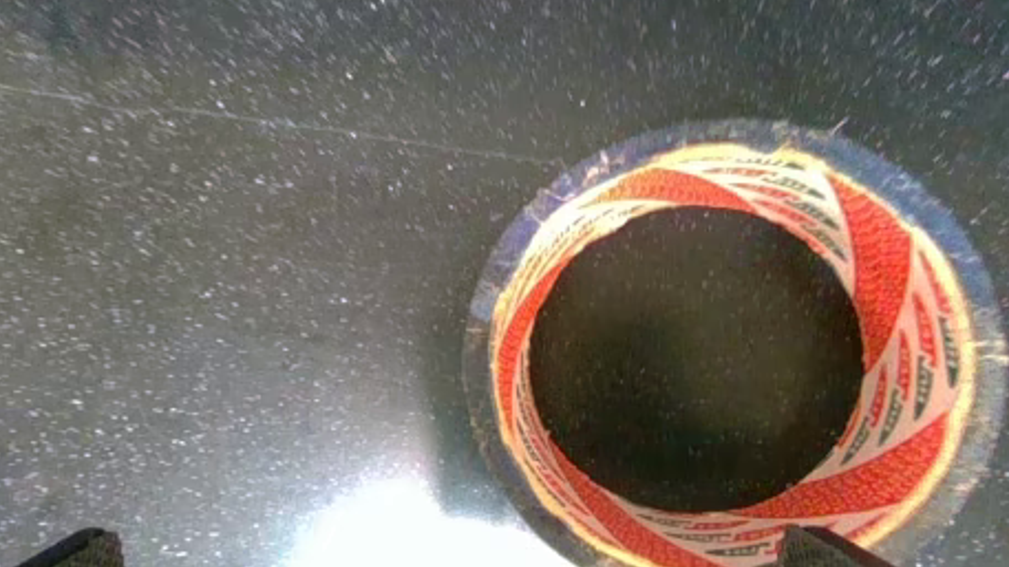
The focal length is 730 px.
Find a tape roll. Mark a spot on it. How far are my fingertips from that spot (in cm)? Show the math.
Where the fingertips would meet: at (453, 540), depth ≈ 9.9 cm
Tape roll: at (776, 170), depth ≈ 13.4 cm
Ahead = object depth - fingertip depth = 13.4 - 9.9 = 3.5 cm
Right of the fingertips ≈ 6.0 cm
Down from the fingertips ≈ -5.8 cm
Total distance = √(ahead² + right² + down²) = √(3.5² + 6.0² + (-5.8)²) = 9.0 cm
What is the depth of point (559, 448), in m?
0.181
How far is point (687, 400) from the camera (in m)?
0.175
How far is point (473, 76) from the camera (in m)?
0.197
